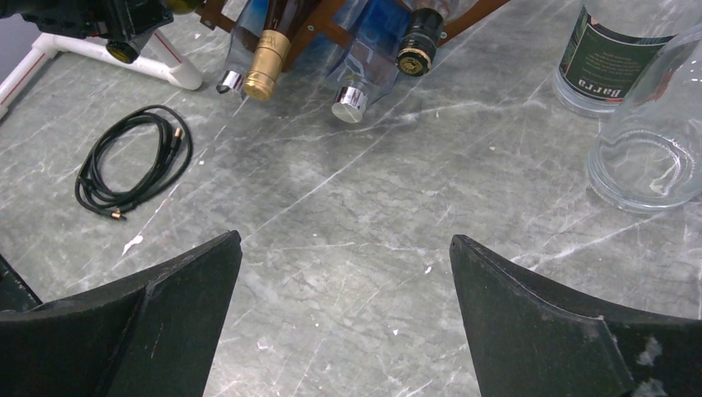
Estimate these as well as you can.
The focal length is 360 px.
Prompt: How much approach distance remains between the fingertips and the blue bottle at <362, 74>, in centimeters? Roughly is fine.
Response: About 25 cm.

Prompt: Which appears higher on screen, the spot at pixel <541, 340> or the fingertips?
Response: The fingertips.

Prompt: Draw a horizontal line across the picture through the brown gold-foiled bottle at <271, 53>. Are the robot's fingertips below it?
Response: Yes.

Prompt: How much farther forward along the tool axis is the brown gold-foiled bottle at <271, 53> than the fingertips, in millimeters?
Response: About 245 mm.

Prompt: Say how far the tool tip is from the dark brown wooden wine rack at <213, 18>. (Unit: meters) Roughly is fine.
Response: About 0.44 m.

